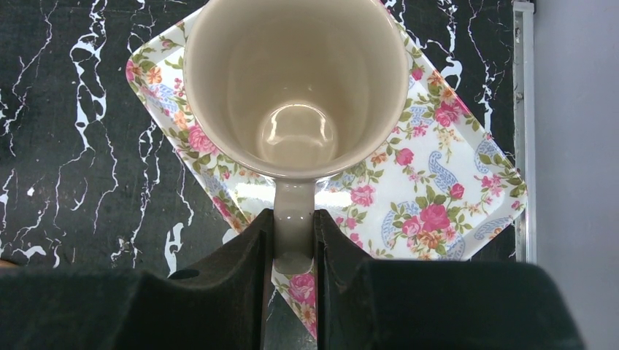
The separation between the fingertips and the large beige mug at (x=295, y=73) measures 0.07 m.
